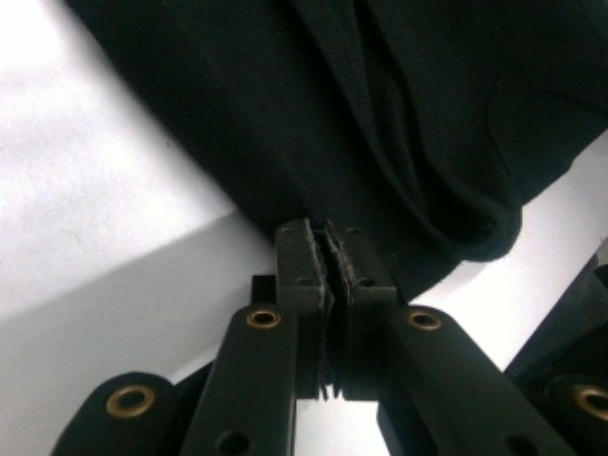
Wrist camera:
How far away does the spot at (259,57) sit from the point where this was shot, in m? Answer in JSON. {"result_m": 0.126}
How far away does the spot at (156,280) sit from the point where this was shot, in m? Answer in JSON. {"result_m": 0.105}
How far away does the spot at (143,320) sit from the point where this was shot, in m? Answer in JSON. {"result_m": 0.102}
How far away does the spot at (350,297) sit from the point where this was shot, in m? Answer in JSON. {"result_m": 0.075}
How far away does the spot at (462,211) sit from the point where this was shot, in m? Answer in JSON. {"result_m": 0.139}
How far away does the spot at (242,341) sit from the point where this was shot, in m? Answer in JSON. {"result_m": 0.065}
